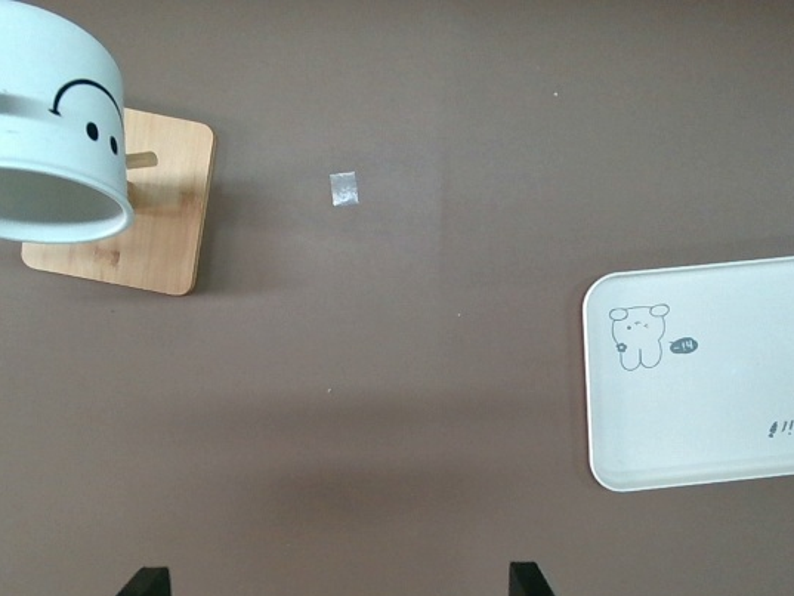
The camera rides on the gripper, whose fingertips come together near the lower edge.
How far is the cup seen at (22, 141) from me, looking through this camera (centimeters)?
~24.0 cm
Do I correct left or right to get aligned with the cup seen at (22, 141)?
left
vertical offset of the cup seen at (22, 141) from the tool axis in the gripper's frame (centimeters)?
up 14.8 cm
